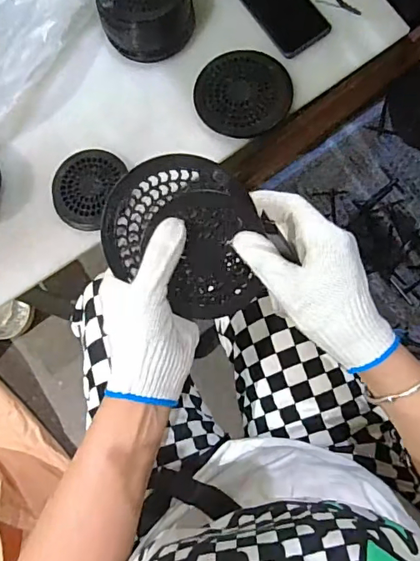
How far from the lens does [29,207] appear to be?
655 mm

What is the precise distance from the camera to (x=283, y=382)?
0.52m

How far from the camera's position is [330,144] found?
76.0 centimetres

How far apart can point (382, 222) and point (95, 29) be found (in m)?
0.51

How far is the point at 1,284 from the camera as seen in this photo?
0.64 m

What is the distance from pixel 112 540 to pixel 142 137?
1.584 feet

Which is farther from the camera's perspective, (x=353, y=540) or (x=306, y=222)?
(x=306, y=222)

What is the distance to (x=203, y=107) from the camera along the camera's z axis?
0.62m

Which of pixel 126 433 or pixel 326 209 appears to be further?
pixel 326 209

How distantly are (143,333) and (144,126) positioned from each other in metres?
0.39

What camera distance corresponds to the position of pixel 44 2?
60.5cm

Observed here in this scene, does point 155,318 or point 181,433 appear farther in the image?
point 181,433

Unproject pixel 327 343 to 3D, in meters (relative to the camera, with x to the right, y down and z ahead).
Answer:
(0.088, 0.046, 0.346)

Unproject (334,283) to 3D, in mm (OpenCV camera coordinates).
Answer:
(91, 2, 338)

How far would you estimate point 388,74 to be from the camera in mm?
731

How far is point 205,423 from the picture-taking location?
0.58m

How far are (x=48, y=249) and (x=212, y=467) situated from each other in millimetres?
354

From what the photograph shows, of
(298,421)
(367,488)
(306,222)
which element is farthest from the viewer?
(298,421)

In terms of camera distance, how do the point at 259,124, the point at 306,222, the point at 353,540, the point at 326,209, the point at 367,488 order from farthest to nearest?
the point at 326,209 → the point at 259,124 → the point at 367,488 → the point at 306,222 → the point at 353,540

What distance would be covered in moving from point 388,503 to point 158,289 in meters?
0.27

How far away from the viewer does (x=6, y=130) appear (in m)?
0.66

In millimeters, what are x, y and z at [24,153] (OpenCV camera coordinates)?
(-245, -169, 659)

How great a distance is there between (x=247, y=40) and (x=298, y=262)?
433mm
